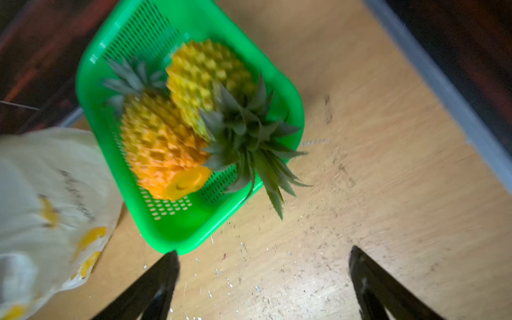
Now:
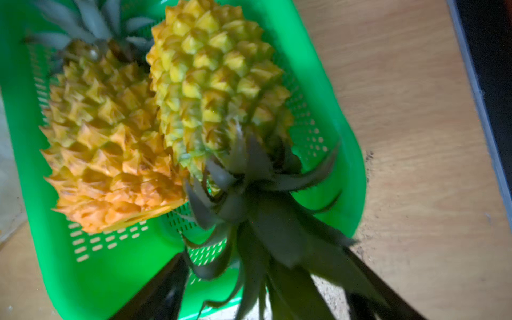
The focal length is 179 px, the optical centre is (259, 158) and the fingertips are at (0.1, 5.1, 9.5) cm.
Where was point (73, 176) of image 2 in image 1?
[144, 157]
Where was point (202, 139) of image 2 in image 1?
[204, 106]
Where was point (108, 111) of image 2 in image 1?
[154, 119]
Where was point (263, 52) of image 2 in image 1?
[227, 56]
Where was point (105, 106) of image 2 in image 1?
[152, 118]
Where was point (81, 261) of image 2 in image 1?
[157, 219]
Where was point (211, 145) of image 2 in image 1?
[208, 106]
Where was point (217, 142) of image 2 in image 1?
[210, 103]
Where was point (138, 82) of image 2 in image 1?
[165, 104]
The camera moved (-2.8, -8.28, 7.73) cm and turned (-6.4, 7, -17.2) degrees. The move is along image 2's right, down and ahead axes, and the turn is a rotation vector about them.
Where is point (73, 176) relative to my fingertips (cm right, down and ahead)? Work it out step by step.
In image 1: (144, 157)
Lens distortion: small
Corrected for the turn = (144, 157) rotated by (6.4, -7, 17.2) degrees = (117, 95)
Disparity in y = 95 - 176 = -81 px
Pixels from centre = 95 - 158 = -63 px
Depth = (focal length * move down - pixels from centre * move ahead) / disparity = (179 * (-8.28) - (-63) * 7.73) / (-81) = (-1482.12 - (-486.99)) / (-81) = -995.13 / (-81) = 12.3 cm
Right of the camera = (x - centre x) * depth / focal length = (73 - 259) * 12.3 / 179 = -12.8 cm
Down from the camera = (y - centre y) * depth / focal length = (176 - 158) * 12.3 / 179 = 1.2 cm
From the fingertips = (right, down, depth) - fingertips = (-12.8, 1.2, 12.3) - (0.1, 5.1, 9.5) = (-12.9, -3.9, 2.8) cm
Would the fingertips close on that exact spot? no
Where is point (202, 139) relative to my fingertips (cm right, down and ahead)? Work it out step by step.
In image 1: (204, 106)
Lens distortion: small, but non-square pixels can throw off triangulation
Depth ≈ 9.6 cm
Right of the camera = (x - centre x) * depth / focal length = (202 - 259) * 9.6 / 179 = -3.1 cm
Down from the camera = (y - centre y) * depth / focal length = (139 - 158) * 9.6 / 179 = -1.0 cm
From the fingertips = (right, down, depth) - fingertips = (-3.1, -1.0, 9.6) - (0.1, 5.1, 9.5) = (-3.2, -6.1, 0.1) cm
Would the fingertips close on that exact spot? no
